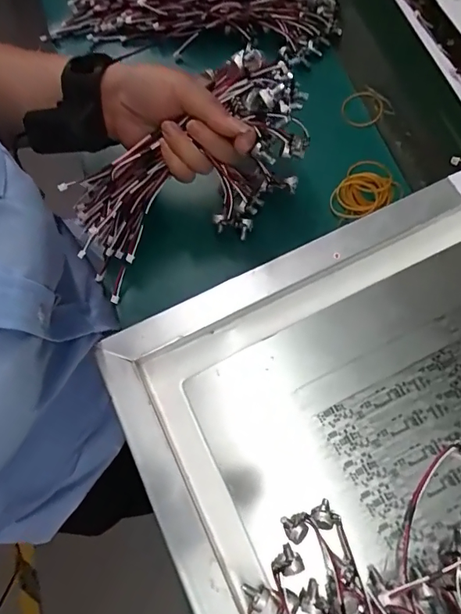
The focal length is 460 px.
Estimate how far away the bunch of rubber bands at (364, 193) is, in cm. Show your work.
Edges: (331, 193), (396, 193)
Actual span ≈ 6.2 cm
Span in the image = 396 − 331 = 65 px
Distance from the camera = focal length × actual span ÷ span in the image = 460 × 6.2 ÷ 65 = 43.9 cm
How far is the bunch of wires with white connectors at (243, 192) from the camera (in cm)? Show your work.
Edges: (79, 257), (294, 79)
Actual span ≈ 24.6 cm
Span in the image = √((294 − 79)² + (257 − 79)²) = 279 px
Distance from the camera = focal length × actual span ÷ span in the image = 460 × 24.6 ÷ 279 = 40.6 cm
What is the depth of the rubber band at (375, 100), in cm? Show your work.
Edges: (345, 120), (387, 98)
Actual span ≈ 5.1 cm
Span in the image = √((387 − 345)² + (120 − 98)²) = 47 px
Distance from the camera = focal length × actual span ÷ span in the image = 460 × 5.1 ÷ 47 = 49.9 cm
